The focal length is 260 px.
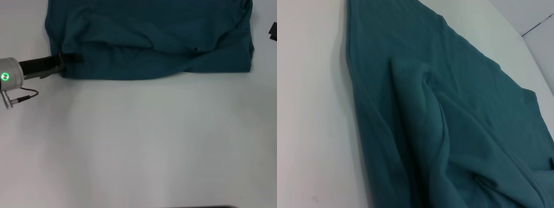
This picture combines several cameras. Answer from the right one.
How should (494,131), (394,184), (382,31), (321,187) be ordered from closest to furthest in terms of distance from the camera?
(321,187) → (394,184) → (382,31) → (494,131)

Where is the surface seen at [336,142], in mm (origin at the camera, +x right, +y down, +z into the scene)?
(-53, 26, 185)

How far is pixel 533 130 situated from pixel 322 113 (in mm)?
461

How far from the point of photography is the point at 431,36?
39.4 centimetres

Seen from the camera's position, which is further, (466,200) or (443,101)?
(443,101)

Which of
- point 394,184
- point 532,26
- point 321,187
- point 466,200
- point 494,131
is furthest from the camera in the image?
point 532,26

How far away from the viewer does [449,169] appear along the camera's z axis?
263 millimetres

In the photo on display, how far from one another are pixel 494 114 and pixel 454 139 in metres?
0.16

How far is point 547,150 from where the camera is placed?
1.718ft

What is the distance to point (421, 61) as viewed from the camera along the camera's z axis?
33.3 centimetres

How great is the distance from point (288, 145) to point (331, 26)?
131 mm

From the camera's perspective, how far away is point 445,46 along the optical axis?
0.41 m

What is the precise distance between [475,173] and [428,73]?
0.13m

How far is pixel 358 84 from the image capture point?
0.23 m

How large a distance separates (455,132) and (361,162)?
13.8 centimetres

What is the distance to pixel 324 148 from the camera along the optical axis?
6.92 inches

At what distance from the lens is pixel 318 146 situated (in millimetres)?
173

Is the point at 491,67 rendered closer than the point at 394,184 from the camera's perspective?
No

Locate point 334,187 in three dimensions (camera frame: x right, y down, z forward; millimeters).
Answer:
(-49, 51, 167)

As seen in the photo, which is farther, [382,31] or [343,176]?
[382,31]

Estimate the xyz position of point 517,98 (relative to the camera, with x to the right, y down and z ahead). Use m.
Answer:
(0.226, -0.016, 0.573)

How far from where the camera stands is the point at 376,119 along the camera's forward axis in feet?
0.72

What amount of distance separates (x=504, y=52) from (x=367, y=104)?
59.2cm
